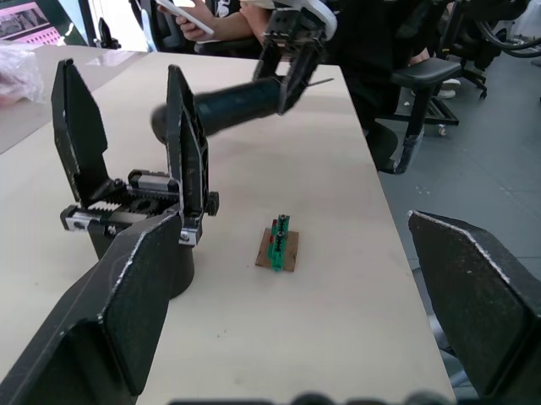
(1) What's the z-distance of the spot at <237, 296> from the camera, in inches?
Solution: 9 in
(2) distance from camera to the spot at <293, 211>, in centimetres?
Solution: 29 cm
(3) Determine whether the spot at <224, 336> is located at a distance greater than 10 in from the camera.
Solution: No
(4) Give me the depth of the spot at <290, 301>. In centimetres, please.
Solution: 22 cm
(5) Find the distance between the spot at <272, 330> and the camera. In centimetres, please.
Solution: 20 cm
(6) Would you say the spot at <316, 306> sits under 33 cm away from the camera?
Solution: Yes
